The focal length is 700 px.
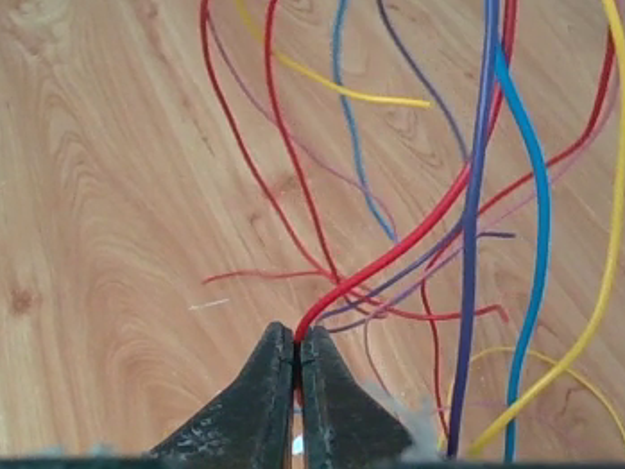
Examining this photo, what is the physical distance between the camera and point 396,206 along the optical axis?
43.4 centimetres

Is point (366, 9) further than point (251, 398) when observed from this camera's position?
Yes

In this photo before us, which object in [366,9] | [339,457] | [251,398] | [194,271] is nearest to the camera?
[339,457]

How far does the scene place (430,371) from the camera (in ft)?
1.199

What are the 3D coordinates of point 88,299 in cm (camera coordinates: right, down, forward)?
(-12.5, 3.7, 38.6)

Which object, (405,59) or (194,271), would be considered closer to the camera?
(194,271)

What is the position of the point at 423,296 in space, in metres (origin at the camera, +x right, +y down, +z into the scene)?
(0.062, 0.035, 0.390)

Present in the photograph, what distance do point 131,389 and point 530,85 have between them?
0.350 m

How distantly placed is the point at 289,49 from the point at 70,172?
0.621 ft

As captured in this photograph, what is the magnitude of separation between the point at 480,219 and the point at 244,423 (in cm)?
36.1

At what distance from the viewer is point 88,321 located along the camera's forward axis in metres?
0.378

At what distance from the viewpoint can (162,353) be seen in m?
0.368

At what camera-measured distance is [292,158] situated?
0.450 meters

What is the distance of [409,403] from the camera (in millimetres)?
354

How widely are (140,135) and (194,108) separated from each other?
4.3 centimetres

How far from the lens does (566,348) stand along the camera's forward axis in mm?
376

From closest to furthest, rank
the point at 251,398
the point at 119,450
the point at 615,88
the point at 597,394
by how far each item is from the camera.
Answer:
1. the point at 251,398
2. the point at 119,450
3. the point at 597,394
4. the point at 615,88

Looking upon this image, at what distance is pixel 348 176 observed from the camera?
45.0 centimetres

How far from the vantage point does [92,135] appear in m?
0.467

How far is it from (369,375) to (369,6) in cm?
32.7

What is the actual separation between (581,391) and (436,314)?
0.084 meters

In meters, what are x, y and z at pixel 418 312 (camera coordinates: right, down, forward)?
(0.059, 0.043, 0.387)

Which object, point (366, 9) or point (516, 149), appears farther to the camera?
point (366, 9)
